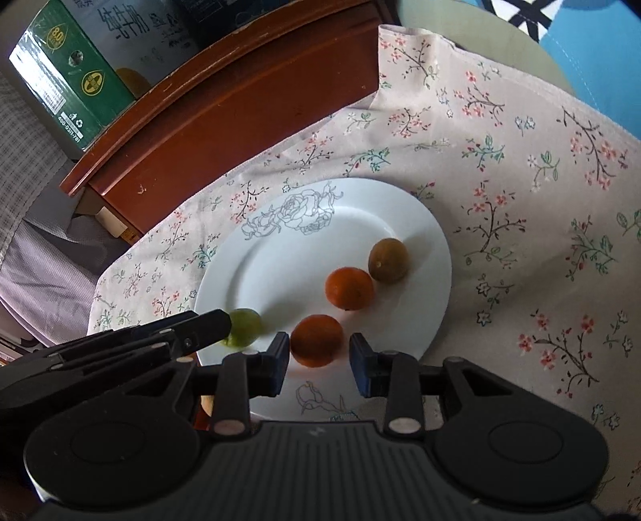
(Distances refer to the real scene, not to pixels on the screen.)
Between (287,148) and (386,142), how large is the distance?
0.432 feet

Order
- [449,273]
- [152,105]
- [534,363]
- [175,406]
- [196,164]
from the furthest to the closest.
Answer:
[196,164] → [152,105] → [449,273] → [534,363] → [175,406]

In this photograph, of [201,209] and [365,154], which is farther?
[201,209]

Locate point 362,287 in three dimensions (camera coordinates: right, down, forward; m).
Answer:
(0.029, 0.011, 0.182)

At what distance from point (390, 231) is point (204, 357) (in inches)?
6.70

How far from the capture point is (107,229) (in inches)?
20.04

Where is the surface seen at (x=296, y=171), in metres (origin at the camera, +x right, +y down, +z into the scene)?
(-0.021, -0.104, 0.306)

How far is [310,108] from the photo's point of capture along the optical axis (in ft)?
1.07

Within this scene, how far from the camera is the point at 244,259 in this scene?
0.876ft

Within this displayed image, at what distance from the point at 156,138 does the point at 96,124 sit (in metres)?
0.08

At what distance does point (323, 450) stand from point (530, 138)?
0.24 m

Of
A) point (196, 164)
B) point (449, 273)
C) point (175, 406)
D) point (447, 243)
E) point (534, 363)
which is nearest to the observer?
point (175, 406)

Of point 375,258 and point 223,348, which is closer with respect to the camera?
point 375,258

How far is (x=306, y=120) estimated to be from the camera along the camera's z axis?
338mm

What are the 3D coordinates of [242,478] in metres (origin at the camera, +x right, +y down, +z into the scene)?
(-0.013, 0.037, 0.042)

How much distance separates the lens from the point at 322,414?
0.513 feet

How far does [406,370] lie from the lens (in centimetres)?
8.4

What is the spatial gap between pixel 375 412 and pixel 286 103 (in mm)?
329

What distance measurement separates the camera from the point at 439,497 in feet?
0.12

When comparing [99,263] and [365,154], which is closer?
[365,154]

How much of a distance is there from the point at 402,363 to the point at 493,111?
0.22 metres

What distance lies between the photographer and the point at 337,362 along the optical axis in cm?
17.8

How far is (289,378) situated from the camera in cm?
18.3
